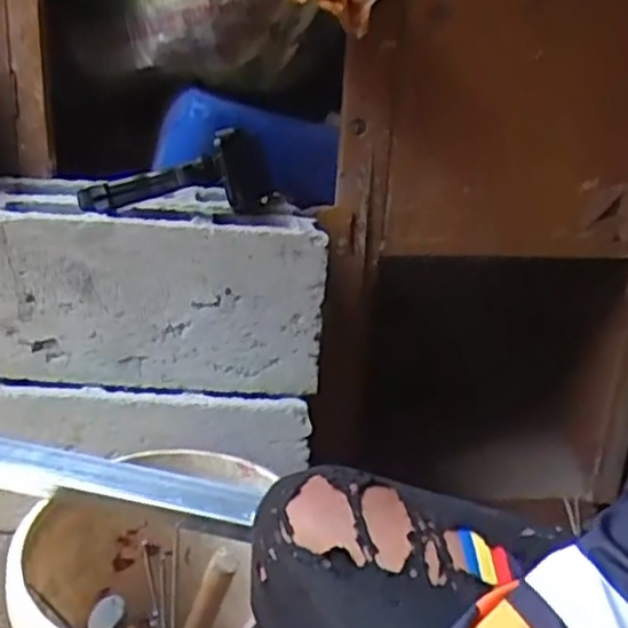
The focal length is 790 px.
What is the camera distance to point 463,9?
3.464 feet

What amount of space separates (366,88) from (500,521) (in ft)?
2.270

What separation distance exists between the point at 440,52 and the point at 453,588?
80.1cm

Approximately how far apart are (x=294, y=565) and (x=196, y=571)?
0.554 m

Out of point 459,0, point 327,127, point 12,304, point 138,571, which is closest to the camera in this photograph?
point 12,304

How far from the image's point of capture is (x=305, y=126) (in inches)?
45.01

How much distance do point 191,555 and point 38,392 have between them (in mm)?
275

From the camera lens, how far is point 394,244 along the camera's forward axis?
3.693 feet

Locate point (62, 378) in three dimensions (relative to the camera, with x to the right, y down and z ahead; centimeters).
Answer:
(-28.9, 7.4, 89.7)

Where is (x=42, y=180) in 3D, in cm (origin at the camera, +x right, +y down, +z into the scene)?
(-34.9, -17.2, 99.3)

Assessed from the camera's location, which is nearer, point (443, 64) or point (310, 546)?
point (310, 546)

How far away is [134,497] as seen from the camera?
774mm

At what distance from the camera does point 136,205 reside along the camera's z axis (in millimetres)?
908

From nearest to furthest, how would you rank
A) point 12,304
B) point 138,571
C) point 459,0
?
1. point 12,304
2. point 138,571
3. point 459,0

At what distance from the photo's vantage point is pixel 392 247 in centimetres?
112.8

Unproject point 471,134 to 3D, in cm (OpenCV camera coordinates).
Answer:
(22.2, -25.3, 111.0)

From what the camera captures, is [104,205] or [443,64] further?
[443,64]

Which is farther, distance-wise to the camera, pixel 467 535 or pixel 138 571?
pixel 138 571

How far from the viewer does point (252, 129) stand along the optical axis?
1.044 metres

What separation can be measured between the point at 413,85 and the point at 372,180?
13.8 cm

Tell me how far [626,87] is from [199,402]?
721 millimetres

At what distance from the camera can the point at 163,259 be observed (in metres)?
0.844

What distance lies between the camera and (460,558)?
44.9 centimetres
